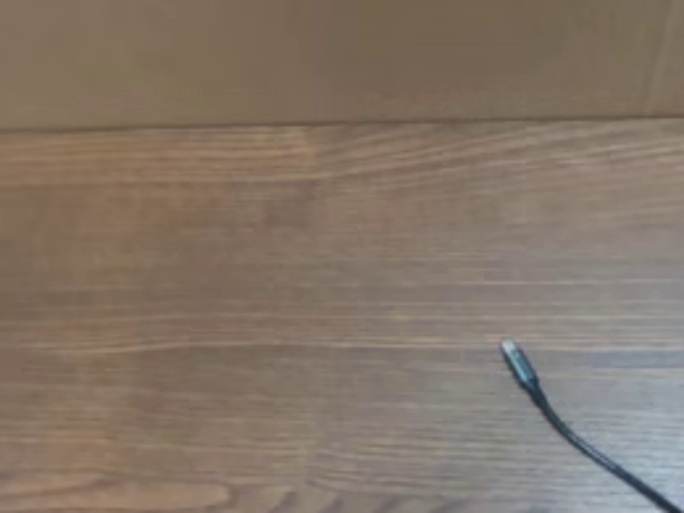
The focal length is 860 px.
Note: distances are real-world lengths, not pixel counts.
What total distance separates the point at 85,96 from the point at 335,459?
1.030 feet

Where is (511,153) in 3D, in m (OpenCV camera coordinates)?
(0.116, -0.070, 0.581)

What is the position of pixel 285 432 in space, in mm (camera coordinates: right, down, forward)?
(-34, 108, 533)

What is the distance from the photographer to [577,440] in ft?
1.631

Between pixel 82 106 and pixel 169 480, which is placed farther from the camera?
pixel 82 106

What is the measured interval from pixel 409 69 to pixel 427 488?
0.261m

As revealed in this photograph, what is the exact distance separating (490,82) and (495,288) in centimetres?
13.4

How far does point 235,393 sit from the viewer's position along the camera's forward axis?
1.804 feet

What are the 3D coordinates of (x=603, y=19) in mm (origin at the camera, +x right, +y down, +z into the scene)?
(153, -138, 489)

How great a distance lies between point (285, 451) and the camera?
52.8 centimetres

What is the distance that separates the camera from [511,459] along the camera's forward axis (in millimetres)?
501

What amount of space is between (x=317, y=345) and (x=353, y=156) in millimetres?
140

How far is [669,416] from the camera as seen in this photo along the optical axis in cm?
49.3

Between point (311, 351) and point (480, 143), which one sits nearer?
point (311, 351)

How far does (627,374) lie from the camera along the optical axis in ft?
1.665

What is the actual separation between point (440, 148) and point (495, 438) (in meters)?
0.203

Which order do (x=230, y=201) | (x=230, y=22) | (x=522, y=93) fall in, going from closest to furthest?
(x=230, y=22) → (x=522, y=93) → (x=230, y=201)

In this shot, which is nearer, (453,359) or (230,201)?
(453,359)

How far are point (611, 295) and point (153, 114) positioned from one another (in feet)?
1.138

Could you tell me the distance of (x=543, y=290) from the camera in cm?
53.8

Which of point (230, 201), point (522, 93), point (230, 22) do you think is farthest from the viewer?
point (230, 201)

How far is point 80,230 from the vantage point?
0.622m

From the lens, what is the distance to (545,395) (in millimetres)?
512
